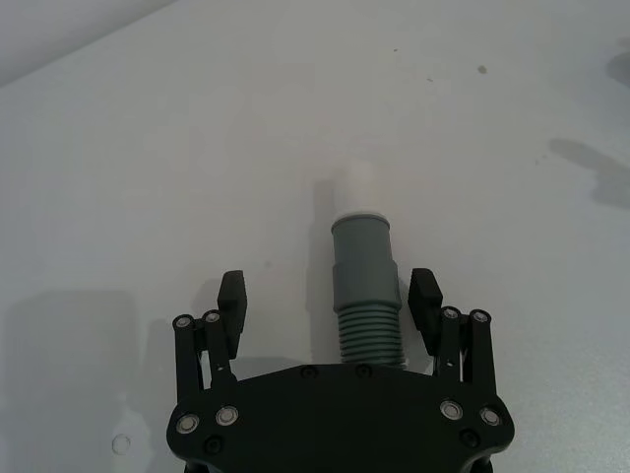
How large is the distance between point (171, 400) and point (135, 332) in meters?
0.037

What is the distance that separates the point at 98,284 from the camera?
0.190 m

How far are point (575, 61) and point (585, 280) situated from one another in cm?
13.9

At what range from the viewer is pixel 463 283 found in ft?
0.575

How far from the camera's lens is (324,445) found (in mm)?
85

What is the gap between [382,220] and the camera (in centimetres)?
16.8

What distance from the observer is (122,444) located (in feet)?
0.516

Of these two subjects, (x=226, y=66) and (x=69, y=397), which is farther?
(x=226, y=66)

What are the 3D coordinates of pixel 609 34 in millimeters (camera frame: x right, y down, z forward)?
(180, -123, 234)

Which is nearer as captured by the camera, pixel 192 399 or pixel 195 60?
pixel 192 399

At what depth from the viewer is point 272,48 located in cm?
25.0

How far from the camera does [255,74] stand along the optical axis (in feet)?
0.797

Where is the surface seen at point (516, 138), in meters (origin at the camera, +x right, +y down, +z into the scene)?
(0.109, -0.054, 0.207)

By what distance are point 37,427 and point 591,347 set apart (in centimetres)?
23.6

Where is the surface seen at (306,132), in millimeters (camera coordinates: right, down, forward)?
(-4, -60, 221)

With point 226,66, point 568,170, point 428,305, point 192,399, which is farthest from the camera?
point 226,66

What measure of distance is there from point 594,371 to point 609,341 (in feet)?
0.051

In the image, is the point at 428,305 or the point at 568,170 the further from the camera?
the point at 568,170

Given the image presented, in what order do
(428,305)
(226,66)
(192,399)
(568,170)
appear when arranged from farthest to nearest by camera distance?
(226,66) > (568,170) > (428,305) > (192,399)

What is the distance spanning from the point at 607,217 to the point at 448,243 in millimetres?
79

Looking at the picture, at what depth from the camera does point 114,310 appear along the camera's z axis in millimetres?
183

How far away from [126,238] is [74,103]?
10.9 cm

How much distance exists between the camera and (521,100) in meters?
0.218
